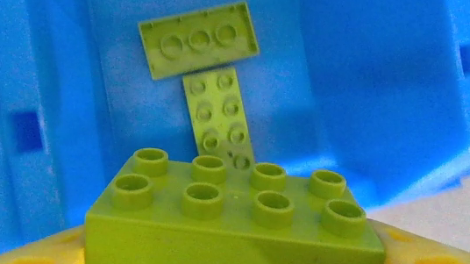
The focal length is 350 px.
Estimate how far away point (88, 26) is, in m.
0.18
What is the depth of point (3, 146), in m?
0.09
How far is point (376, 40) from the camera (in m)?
0.16
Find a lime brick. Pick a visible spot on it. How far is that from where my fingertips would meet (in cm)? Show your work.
Where the fingertips would meet: pixel (231, 243), depth ≈ 9.3 cm
Lime brick: pixel (201, 231), depth ≈ 6.9 cm
Ahead = object depth − fingertip depth = 6.9 − 9.3 = -2.4 cm
Right of the fingertips ≈ -0.6 cm
Down from the fingertips ≈ -1.2 cm
Straight-line distance = √(ahead² + right² + down²) = √((-2.4)² + (-0.6)² + (-1.2)²) = 2.7 cm
